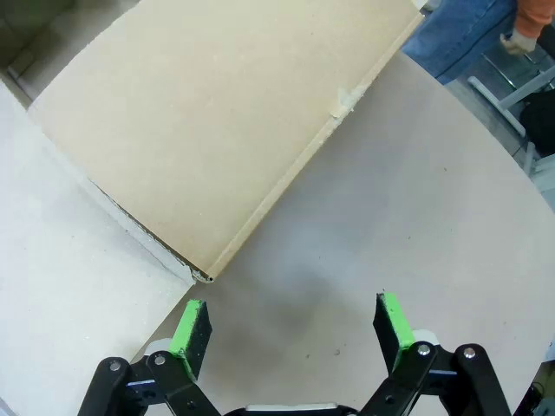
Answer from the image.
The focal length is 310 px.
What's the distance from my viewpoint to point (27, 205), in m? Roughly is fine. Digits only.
0.14

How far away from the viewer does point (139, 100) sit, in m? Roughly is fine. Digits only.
0.13

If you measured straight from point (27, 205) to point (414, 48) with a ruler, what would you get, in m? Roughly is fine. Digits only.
1.05

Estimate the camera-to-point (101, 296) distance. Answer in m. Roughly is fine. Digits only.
0.14

